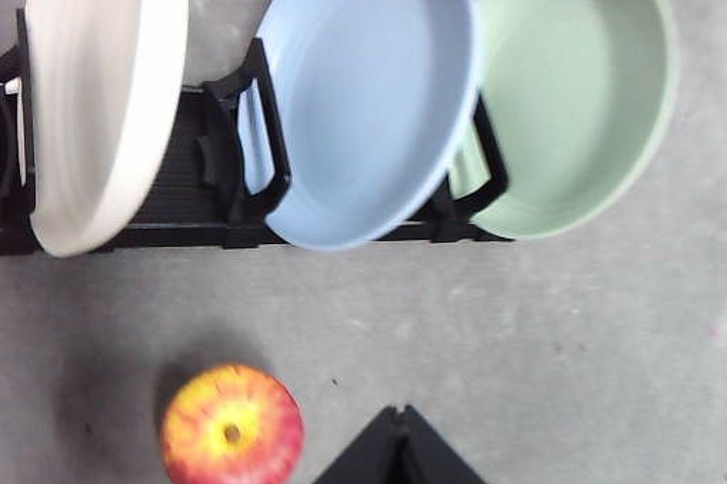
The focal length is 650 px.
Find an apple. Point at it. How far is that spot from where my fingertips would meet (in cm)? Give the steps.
Where the fingertips would meet: at (402, 452), depth ≈ 12.3 cm
Apple: at (233, 430), depth ≈ 32.5 cm
Forward = object depth - fingertip depth = 32.5 - 12.3 = 20.2 cm
Right of the fingertips ≈ -8.3 cm
Down from the fingertips ≈ 3.8 cm
Total distance = sqrt(forward^2 + right^2 + down^2) = sqrt(20.2^2 + (-8.3)^2 + 3.8^2) = 22.2 cm
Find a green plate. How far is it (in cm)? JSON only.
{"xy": [582, 66], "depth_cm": 45.1}
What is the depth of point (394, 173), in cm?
37.2
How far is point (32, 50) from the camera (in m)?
0.359
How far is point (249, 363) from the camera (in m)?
0.404
